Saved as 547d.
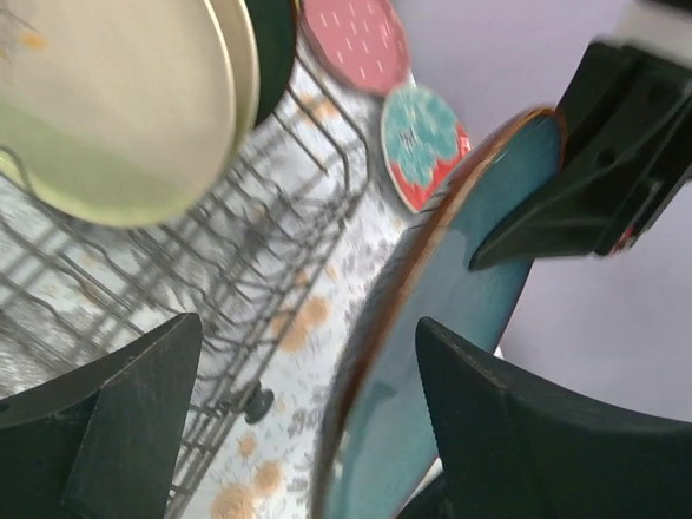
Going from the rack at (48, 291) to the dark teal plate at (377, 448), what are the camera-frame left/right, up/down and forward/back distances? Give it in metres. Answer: 0.221 to the right; 0.057 down; 0.155 back
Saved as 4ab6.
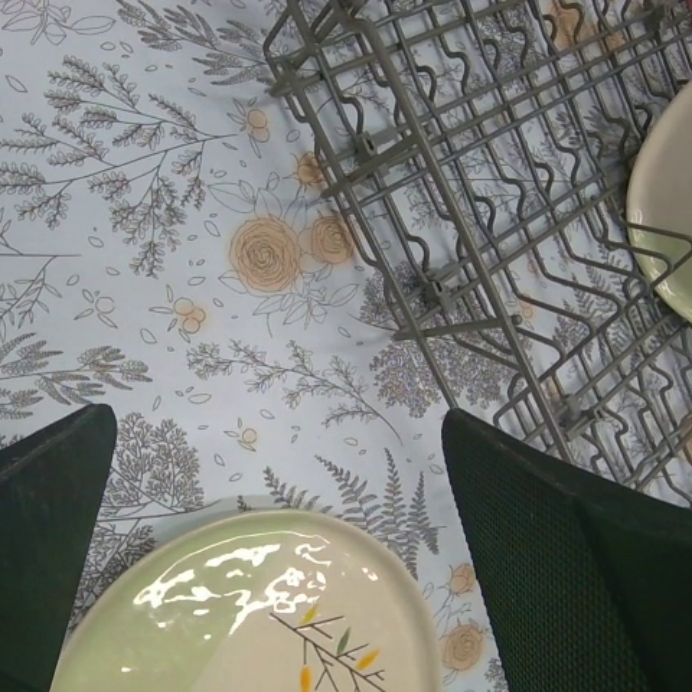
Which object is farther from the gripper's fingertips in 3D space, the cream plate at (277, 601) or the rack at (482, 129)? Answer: rack
